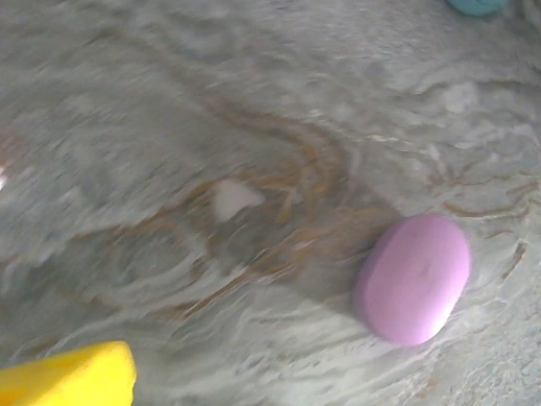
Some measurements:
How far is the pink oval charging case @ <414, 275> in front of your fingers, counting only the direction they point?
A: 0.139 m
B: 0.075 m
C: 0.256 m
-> B
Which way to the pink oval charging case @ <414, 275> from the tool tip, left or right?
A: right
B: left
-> A
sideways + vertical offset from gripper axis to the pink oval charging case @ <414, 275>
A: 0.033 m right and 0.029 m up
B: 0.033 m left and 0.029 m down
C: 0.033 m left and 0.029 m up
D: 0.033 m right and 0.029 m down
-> D
